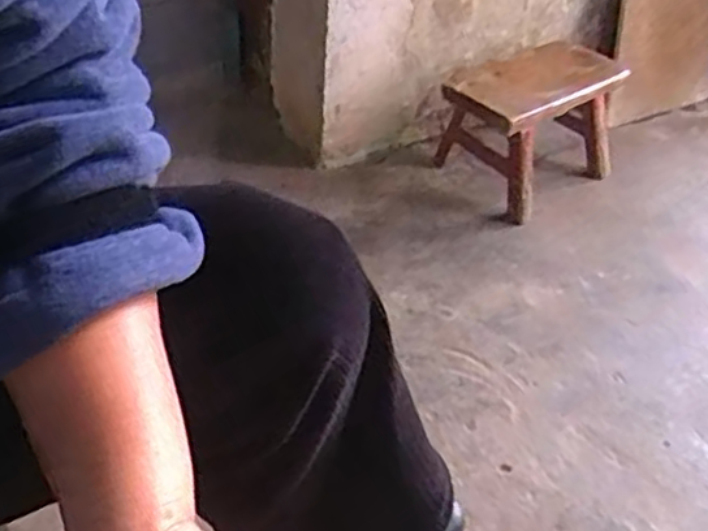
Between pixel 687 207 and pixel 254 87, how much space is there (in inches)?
28.24

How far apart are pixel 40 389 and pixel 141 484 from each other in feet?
0.194

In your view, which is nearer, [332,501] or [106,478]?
[106,478]

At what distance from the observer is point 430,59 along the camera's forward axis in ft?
3.930

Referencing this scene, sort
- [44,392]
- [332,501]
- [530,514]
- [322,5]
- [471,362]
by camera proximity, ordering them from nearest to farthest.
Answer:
[44,392] → [332,501] → [530,514] → [471,362] → [322,5]

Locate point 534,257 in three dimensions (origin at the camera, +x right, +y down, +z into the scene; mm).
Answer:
(257, -12, 1118)

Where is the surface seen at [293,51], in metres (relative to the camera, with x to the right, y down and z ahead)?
(-0.090, -0.321, 1.194)

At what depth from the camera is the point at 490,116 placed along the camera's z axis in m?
1.110

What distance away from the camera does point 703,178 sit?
4.190ft

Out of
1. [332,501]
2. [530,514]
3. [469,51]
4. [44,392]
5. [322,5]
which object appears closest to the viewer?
[44,392]

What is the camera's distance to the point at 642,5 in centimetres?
128.1

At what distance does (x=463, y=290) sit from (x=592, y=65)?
41.2cm

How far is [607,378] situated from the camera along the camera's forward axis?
958 millimetres

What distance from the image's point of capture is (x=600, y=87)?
3.881 feet

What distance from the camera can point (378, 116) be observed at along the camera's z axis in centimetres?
121.2

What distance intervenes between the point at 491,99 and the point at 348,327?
78.7 centimetres

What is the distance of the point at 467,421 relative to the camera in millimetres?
905

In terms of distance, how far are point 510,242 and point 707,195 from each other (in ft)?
1.201

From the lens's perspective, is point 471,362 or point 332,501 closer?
point 332,501

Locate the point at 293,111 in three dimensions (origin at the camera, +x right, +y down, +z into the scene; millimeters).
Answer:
(-94, -243, 1250)

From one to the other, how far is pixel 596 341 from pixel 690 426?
0.509ft

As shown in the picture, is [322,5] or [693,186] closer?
[322,5]

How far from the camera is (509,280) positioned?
1077mm
